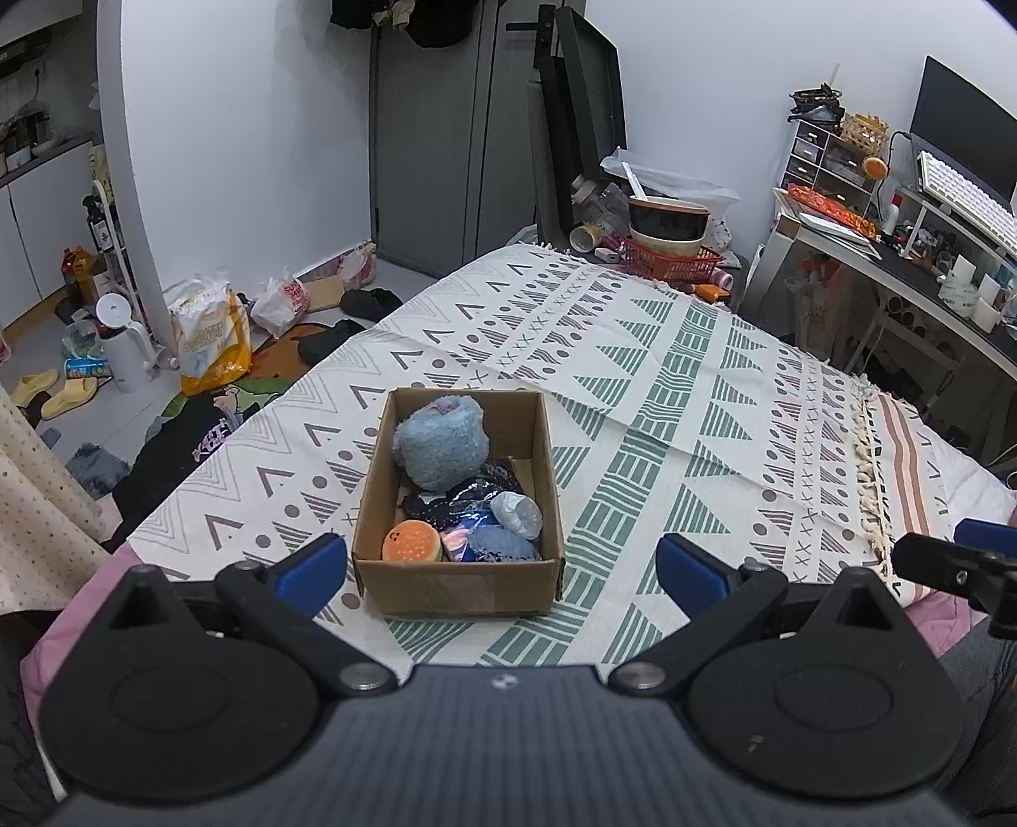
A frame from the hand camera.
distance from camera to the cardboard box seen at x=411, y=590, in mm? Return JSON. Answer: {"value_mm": 344}
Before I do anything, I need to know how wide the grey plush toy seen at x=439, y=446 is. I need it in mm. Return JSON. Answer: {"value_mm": 89}
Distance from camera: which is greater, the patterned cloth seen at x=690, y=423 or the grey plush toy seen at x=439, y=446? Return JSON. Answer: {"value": "patterned cloth"}
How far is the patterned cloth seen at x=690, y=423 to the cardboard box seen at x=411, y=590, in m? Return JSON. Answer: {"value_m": 0.41}
